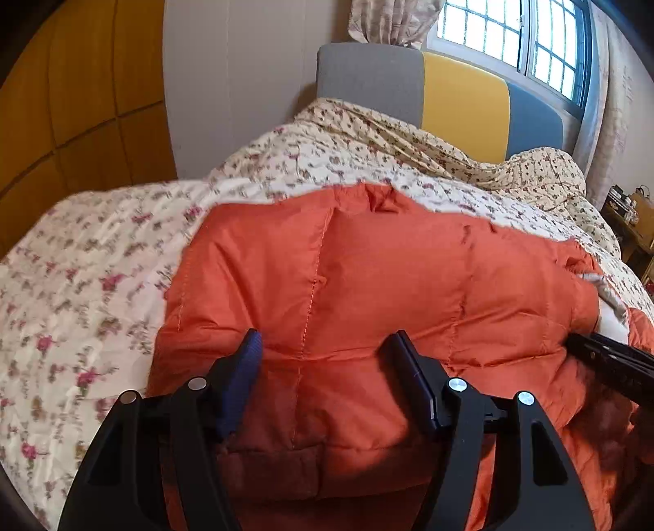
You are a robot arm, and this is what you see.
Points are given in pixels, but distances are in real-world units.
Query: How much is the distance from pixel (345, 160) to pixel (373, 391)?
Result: 57.7 centimeters
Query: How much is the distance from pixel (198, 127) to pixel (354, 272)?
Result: 152.6 centimeters
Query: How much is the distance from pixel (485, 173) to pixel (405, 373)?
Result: 90.0 centimeters
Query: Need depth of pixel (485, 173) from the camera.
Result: 71.0 centimeters
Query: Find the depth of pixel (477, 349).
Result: 10.9 centimeters
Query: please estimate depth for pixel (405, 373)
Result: 8.8 centimeters
